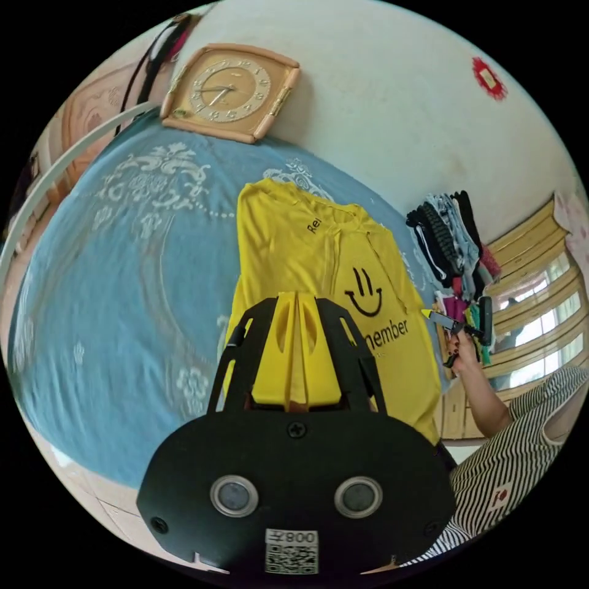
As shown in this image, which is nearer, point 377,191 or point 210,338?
point 210,338

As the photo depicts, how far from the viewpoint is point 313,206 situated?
444 millimetres

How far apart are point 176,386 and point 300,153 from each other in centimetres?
84.1

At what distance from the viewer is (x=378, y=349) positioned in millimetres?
376

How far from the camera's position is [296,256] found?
1.123 ft

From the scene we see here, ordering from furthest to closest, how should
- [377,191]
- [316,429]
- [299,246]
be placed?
[377,191]
[299,246]
[316,429]

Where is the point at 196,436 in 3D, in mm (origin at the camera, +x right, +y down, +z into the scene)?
(-34, 47, 41)

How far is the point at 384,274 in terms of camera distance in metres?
0.504

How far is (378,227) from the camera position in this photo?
600mm

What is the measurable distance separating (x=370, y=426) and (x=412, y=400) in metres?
0.516

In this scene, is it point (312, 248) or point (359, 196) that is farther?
point (359, 196)

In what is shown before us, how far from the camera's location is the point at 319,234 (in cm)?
40.4

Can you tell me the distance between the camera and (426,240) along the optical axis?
77.7cm

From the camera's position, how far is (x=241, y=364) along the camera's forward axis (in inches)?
2.84

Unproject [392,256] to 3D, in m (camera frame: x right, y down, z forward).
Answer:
(0.366, -0.161, 0.580)

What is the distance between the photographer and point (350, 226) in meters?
0.505

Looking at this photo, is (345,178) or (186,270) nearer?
(186,270)

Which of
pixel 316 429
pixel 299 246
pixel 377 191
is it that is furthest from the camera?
pixel 377 191

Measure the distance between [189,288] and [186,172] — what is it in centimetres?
30.7

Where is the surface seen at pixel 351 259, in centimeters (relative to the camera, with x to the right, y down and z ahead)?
(15.0, -10.6, 44.2)

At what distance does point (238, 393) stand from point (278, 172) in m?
0.577

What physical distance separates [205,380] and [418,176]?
1213mm

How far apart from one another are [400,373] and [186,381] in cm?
48.1
